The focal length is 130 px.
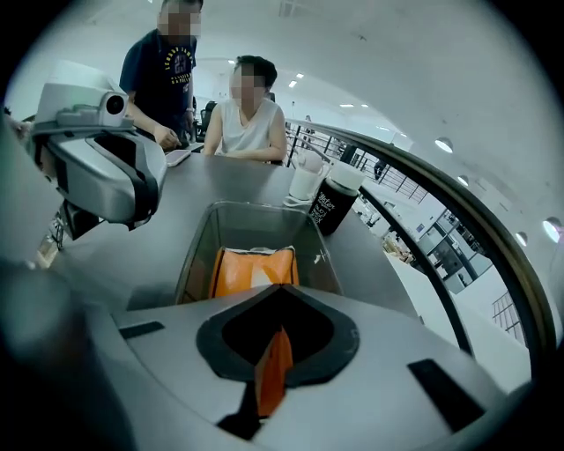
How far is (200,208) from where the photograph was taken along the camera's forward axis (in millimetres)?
268

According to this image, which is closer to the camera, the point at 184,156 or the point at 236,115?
the point at 184,156

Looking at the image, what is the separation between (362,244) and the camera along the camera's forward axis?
313 millimetres

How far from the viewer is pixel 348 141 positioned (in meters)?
0.632

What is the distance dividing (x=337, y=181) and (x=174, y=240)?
32.0 cm

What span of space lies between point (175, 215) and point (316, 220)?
0.303m

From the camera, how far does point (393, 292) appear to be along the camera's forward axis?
221 mm

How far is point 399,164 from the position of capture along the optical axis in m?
0.365

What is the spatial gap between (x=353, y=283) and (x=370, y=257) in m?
0.104

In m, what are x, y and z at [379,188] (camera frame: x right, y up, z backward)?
(3.212, 1.147, -3.826)

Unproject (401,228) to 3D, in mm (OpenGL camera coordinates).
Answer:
(412, -21, -376)

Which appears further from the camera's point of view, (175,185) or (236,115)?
(236,115)

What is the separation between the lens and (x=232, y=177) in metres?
0.399

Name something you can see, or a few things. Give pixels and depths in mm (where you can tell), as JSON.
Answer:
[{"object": "orange tissue pack", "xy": [253, 268], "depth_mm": 124}, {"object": "clear rectangular holder", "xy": [196, 252]}]

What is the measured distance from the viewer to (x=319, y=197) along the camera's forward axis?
10.73 inches

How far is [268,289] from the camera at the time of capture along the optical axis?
0.319 feet

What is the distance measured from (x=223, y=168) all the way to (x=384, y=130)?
4974 millimetres

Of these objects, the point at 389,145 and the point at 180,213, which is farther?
the point at 389,145
